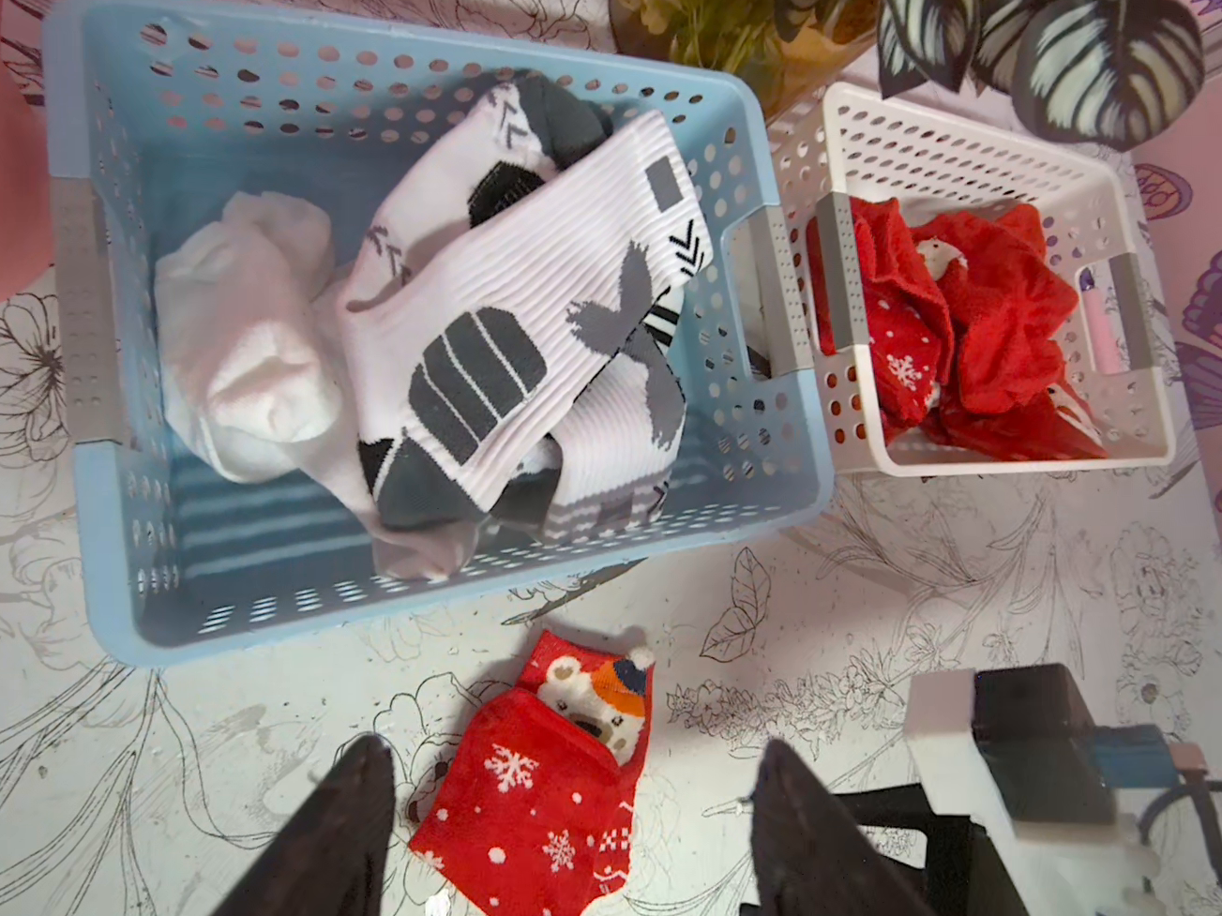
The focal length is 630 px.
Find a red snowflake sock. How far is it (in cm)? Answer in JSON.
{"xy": [522, 833], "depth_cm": 27.9}
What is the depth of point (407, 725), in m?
0.29
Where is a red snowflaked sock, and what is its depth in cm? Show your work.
Location: (1010, 301)
Edges: (982, 218), (1034, 400)
Apparent size = sqrt((1034 - 982)**2 + (400 - 218)**2) = 189 px
Real size ~ 12.5 cm
Distance from the camera = focal length * real size / apparent size = 630 * 12.5 / 189 = 41.7 cm
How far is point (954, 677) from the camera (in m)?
0.21
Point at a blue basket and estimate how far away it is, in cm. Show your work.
Location: (203, 102)
Edges: (62, 333), (787, 259)
Apparent size = sqrt((787 - 62)**2 + (333 - 259)**2) = 729 px
Real size ~ 29.3 cm
Distance from the camera = focal length * real size / apparent size = 630 * 29.3 / 729 = 25.3 cm
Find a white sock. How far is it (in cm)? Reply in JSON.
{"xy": [478, 352], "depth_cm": 24.8}
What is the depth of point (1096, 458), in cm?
40.3
